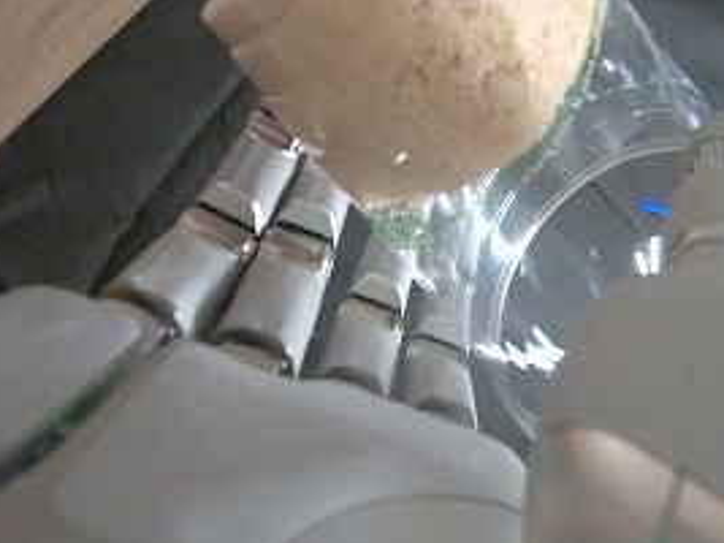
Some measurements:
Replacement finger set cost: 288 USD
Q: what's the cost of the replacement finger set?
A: 288 USD
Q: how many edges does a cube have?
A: 12 edges
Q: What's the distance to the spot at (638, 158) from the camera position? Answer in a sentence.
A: Looking through the camera, the spot at (638, 158) is about 10.5 centimetres away.
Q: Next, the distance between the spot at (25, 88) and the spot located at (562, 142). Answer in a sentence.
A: A straight line from the spot at (25, 88) to the spot located at (562, 142) would be 38.8 centimetres long.
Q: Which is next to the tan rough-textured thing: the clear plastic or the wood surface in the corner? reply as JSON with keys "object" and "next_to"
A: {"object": "clear plastic", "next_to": "tan rough-textured thing"}
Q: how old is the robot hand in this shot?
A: I can't tell the hand's age from a photo.
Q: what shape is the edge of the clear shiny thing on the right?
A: Its edge is curved, like part of a circle.
